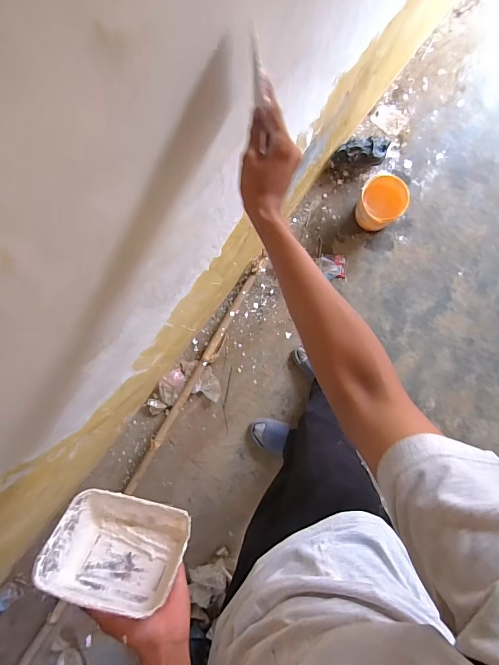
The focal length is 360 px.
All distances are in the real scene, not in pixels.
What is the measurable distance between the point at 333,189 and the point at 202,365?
2.792 ft

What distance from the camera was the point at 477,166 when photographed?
4.359 feet

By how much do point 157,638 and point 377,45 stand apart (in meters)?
1.296

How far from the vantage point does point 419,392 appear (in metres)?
1.377

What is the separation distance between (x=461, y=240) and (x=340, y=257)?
0.444m

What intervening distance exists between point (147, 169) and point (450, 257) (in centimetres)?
125.4

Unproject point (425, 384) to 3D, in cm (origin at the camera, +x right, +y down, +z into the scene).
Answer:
(67.0, 19.9, 137.0)

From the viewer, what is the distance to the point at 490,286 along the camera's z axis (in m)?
1.318

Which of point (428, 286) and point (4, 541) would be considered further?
point (428, 286)

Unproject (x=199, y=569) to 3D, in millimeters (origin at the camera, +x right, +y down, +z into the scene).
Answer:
(-195, 929, 1405)

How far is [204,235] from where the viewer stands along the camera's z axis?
782mm

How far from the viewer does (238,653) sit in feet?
1.322

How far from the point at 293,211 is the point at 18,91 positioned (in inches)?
48.48

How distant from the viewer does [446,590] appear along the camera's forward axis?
0.227 metres

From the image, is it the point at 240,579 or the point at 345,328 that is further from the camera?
the point at 240,579

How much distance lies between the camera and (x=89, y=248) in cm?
47.4

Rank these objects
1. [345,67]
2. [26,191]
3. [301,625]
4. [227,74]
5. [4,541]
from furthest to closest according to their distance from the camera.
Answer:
[4,541]
[345,67]
[227,74]
[301,625]
[26,191]

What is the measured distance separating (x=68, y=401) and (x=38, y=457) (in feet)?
0.677

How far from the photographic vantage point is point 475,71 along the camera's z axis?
4.308 feet

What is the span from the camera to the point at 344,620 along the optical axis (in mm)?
372

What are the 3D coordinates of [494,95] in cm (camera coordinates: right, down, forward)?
(89.1, -86.3, 130.8)

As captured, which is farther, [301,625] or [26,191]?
[301,625]

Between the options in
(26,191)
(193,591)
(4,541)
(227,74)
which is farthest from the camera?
(193,591)
